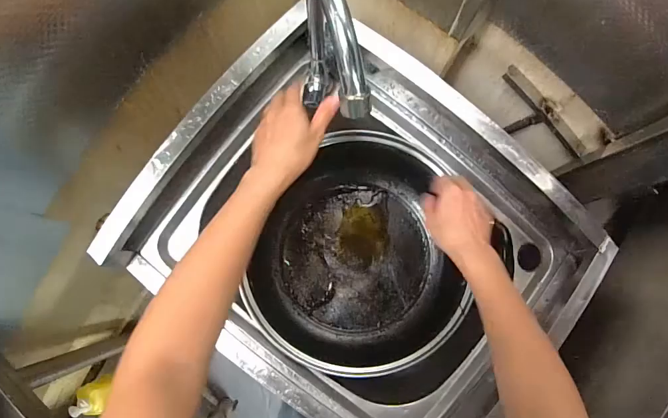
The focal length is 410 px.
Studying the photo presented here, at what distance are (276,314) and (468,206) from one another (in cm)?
35.8

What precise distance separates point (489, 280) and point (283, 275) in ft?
1.196

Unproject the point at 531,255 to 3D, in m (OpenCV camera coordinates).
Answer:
(0.290, 0.061, 0.548)

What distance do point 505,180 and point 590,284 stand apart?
0.624 feet

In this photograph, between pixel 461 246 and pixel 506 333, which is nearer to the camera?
pixel 506 333

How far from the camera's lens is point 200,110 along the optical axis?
1.557 feet

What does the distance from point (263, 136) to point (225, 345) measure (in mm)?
276

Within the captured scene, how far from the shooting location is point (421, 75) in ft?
1.615

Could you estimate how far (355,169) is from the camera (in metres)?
0.678

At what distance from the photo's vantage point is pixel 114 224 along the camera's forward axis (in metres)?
0.452

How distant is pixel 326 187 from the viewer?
683 mm

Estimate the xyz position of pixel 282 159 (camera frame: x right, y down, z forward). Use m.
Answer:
(-0.051, -0.049, 0.403)

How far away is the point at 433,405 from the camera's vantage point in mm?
523

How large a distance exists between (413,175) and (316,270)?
22.0 cm

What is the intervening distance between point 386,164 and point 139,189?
384 millimetres

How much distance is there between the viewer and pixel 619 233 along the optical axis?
59.6 centimetres

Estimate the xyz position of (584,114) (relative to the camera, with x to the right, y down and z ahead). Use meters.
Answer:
(0.423, -0.179, 0.594)

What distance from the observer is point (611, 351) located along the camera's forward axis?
461mm

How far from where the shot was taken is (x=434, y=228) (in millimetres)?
440
